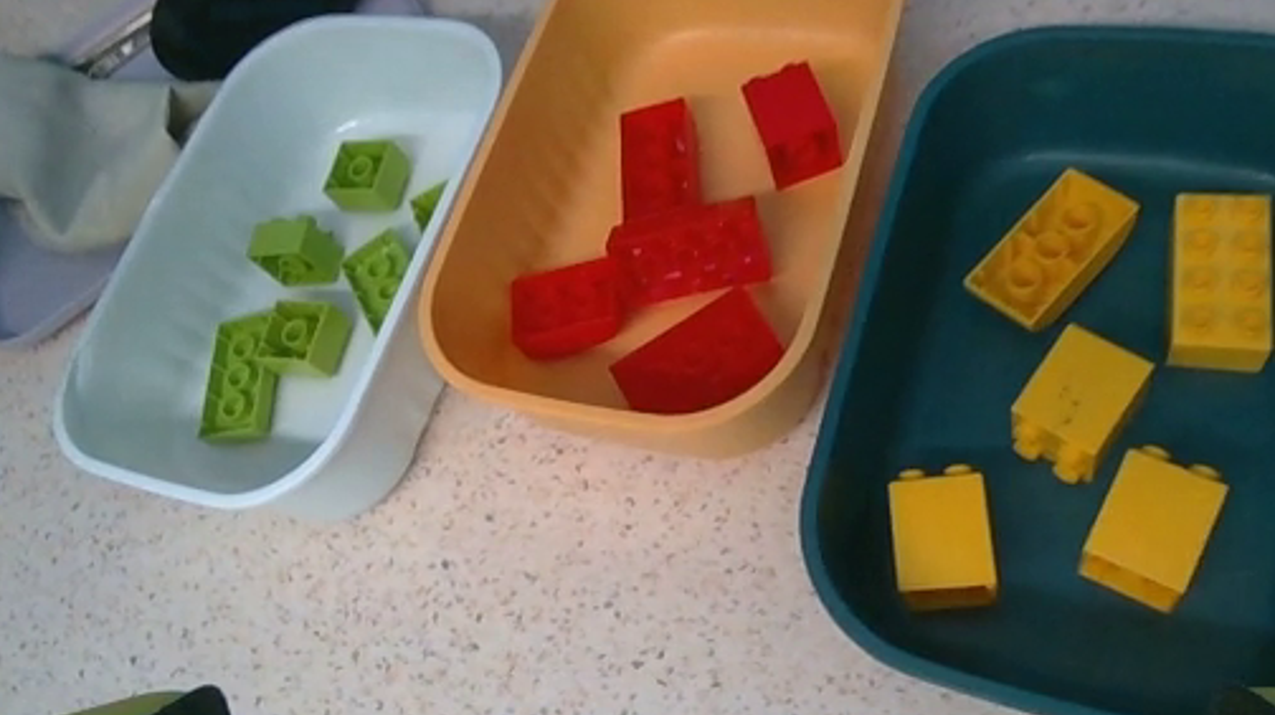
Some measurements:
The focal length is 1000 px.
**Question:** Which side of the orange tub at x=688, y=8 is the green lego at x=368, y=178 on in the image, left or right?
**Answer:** Left

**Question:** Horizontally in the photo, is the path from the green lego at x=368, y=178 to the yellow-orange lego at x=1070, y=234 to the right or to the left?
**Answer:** Right

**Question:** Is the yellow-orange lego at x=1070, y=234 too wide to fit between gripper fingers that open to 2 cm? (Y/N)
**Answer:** Y

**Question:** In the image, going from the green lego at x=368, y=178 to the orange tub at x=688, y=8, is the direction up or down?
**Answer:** Up

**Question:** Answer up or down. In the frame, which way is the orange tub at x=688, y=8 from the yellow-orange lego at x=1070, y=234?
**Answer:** Up

